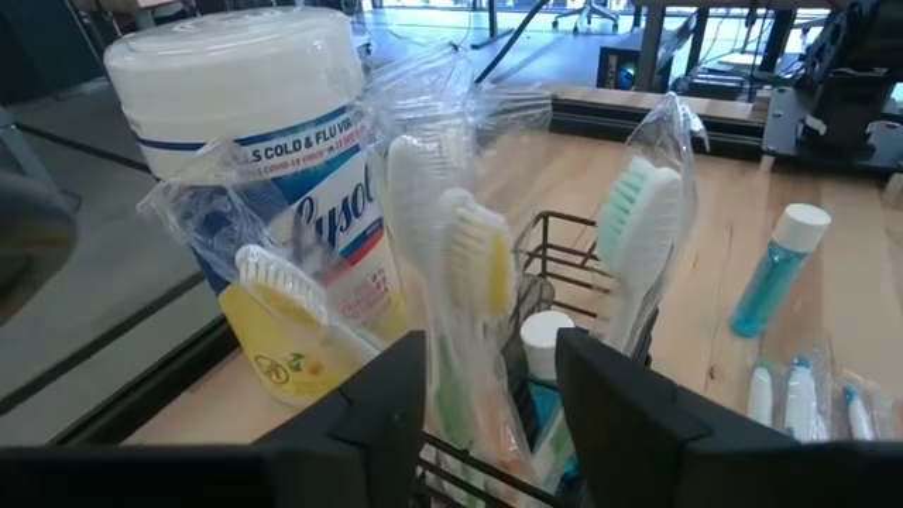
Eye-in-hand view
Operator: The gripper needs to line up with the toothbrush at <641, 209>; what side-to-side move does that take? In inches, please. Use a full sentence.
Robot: Measured sideways from the fingers, the position of the toothbrush at <641, 209> is 1.3 inches right.
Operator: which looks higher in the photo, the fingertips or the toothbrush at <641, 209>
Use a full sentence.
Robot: In the photo, the toothbrush at <641, 209> appears higher than the fingertips.
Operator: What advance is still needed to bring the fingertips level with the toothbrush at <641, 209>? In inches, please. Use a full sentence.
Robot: Ignoring sideways offset, the toothbrush at <641, 209> is ahead of the fingertips along the gripper's axis by 0.2 inches.
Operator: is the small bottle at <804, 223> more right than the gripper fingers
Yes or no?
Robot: Yes.
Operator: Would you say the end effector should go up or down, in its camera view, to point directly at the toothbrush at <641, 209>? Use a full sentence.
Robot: To be aimed dead at the toothbrush at <641, 209>, I should move in my camera view up.
